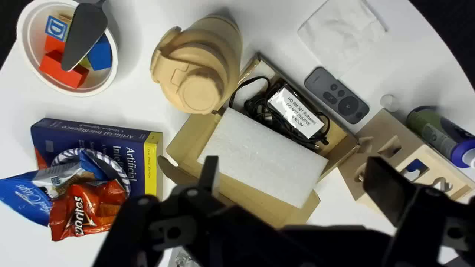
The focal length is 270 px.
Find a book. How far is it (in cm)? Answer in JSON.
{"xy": [132, 145], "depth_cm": 51.0}
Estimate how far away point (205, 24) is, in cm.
37.8
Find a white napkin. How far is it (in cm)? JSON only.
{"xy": [340, 32], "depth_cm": 46.7}
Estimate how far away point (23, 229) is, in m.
0.667
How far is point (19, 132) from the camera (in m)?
0.574
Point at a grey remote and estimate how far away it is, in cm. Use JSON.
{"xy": [324, 85], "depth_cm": 50.5}
